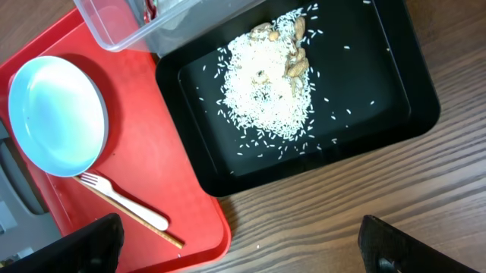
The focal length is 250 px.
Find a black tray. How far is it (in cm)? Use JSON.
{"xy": [377, 72], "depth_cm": 27.4}
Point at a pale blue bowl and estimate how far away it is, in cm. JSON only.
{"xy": [58, 114], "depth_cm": 38.7}
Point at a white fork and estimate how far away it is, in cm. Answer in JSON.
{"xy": [93, 180], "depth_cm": 39.2}
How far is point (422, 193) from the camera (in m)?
0.286
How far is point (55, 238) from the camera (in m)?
0.423
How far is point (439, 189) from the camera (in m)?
0.281
